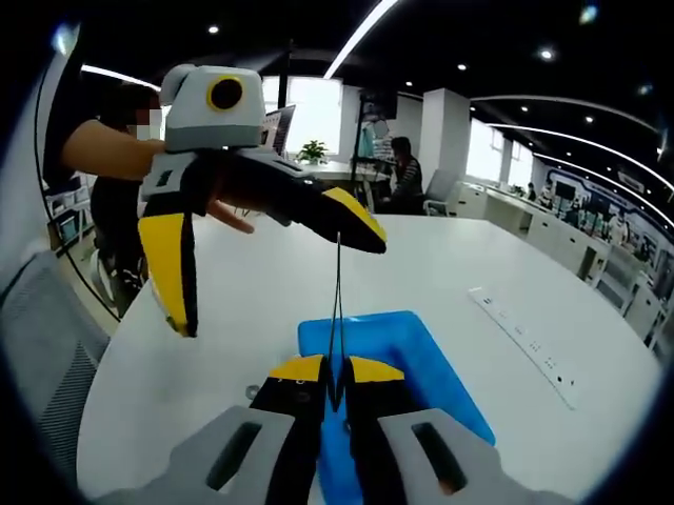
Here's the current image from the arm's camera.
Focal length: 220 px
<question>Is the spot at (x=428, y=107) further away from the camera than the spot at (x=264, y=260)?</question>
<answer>yep</answer>
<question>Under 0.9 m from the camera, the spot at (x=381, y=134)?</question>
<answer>nope</answer>
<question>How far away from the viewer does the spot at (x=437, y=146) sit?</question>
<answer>3.42 m</answer>
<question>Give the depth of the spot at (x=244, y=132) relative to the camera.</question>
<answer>0.13 m</answer>
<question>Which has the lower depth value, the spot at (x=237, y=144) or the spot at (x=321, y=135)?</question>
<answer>the spot at (x=237, y=144)</answer>
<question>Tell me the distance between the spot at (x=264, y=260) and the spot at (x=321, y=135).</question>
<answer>4.15 m</answer>
